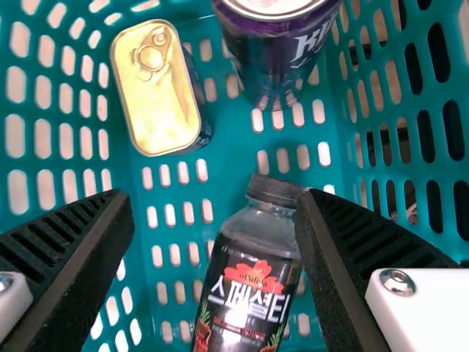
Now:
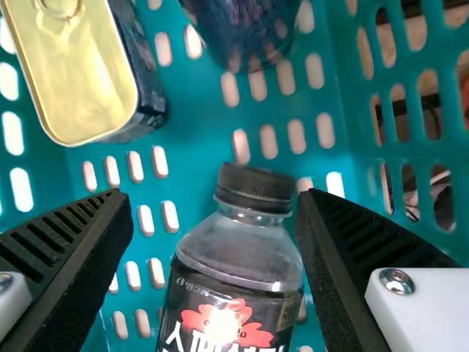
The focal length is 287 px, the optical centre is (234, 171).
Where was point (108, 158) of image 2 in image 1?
[163, 165]
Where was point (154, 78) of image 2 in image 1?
[204, 111]
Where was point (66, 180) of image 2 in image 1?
[130, 180]
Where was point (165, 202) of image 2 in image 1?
[204, 200]
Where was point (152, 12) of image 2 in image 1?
[203, 62]
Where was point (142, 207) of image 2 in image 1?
[186, 203]
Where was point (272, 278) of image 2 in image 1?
[285, 248]
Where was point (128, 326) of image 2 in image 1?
[168, 294]
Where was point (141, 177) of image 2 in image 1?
[187, 181]
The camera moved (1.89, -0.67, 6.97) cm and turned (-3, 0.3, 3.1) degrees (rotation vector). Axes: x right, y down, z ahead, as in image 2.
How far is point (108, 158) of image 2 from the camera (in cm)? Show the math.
Same point in image 1: (163, 165)
Lens distortion: small
Corrected for the turn = (163, 165) rotated by (3, -0.3, -3.1) degrees = (161, 154)
Disparity in x = 161 - 108 = 53 px
Pixels from centre = 161 - 234 = -73 px
Depth = (focal length × move right - pixels from centre × move ahead) / disparity = (287 × 1.89 - (-73) × 6.97) / 53 = (542.43 - (-508.81)) / 53 = 1051.24 / 53 = 19.8 cm
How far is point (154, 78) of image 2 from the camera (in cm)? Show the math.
Same point in image 1: (204, 111)
Lens distortion: small
Corrected for the turn = (204, 111) rotated by (3, -0.3, -3.1) degrees = (198, 97)
Disparity in x = 198 - 154 = 44 px
Pixels from centre = 198 - 234 = -36 px
Depth = (focal length × move right - pixels from centre × move ahead) / disparity = (287 × 1.89 - (-36) × 6.97) / 44 = (542.43 - (-250.92)) / 44 = 793.35 / 44 = 18.0 cm
